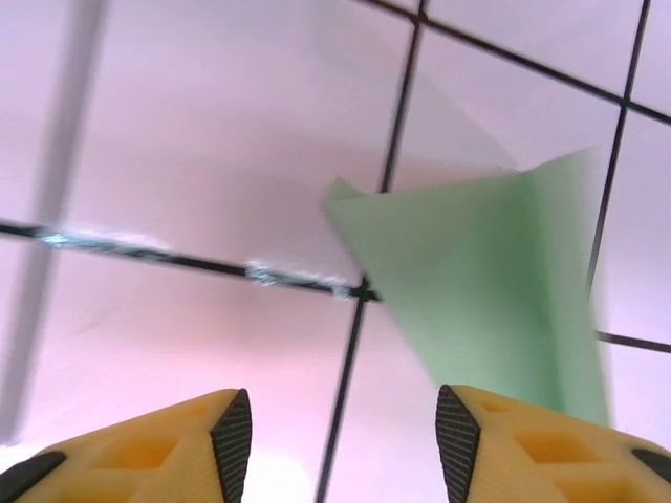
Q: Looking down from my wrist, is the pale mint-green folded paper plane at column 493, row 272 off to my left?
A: Nope.
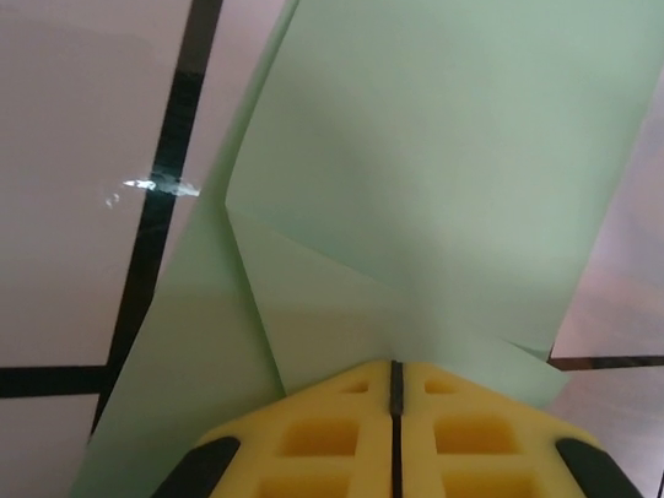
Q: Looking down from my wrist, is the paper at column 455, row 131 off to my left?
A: Nope.
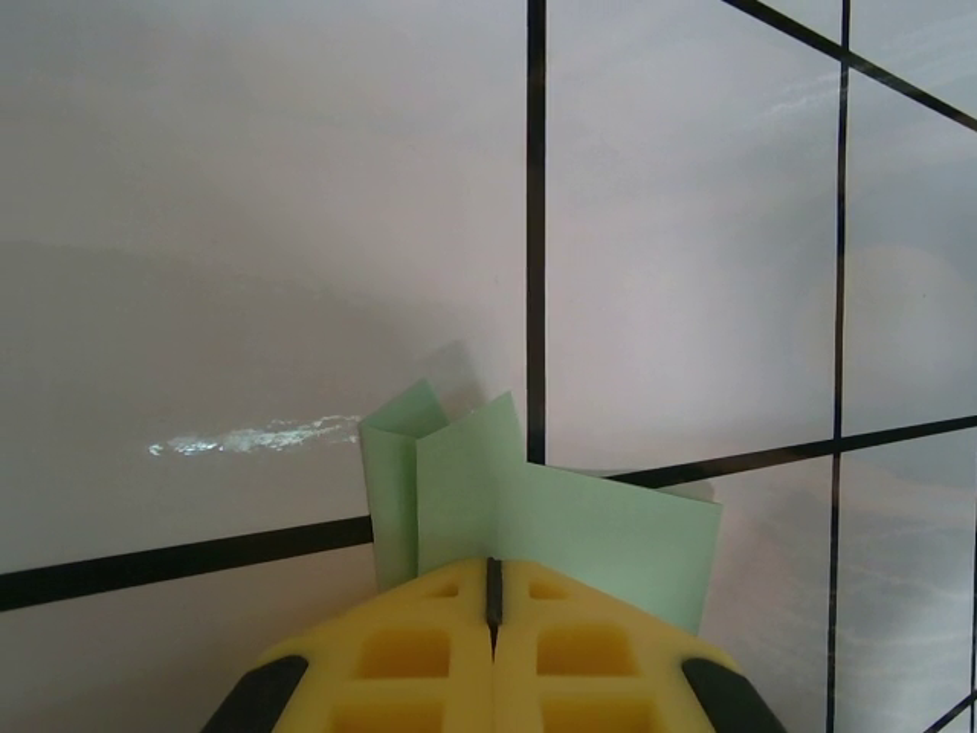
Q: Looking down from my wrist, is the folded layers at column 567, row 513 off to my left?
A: Nope.
